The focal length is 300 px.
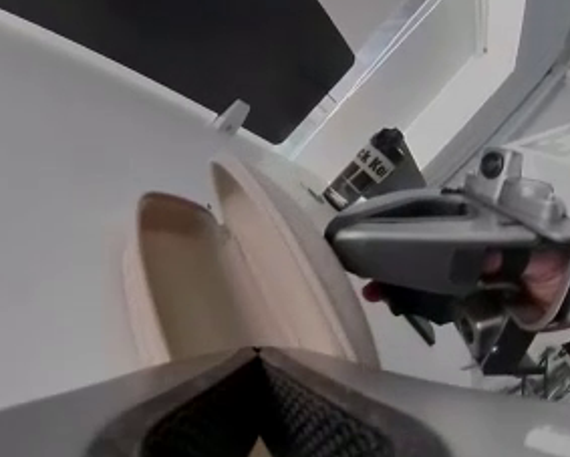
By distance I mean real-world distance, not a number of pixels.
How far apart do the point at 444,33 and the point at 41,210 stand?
4.881 ft

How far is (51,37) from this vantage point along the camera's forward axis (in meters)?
0.243

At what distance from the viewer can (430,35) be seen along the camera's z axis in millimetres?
1026

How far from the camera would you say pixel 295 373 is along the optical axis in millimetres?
94

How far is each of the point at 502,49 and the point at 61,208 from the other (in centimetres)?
194.9

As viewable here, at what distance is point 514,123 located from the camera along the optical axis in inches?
90.66

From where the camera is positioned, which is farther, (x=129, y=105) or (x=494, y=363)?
(x=129, y=105)

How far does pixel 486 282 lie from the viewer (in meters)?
0.142

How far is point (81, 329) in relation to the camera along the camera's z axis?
12.3cm

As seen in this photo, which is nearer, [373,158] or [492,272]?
[492,272]

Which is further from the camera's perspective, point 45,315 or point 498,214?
point 498,214

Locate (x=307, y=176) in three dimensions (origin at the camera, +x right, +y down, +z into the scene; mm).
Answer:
(54, -126, 720)

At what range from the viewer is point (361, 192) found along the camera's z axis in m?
0.682

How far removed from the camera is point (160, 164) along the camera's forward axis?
27.3 centimetres

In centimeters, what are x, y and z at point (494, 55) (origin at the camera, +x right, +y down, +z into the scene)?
(119.4, -94.8, 137.7)

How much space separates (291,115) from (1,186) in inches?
20.10

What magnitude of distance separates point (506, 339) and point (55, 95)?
0.390 metres
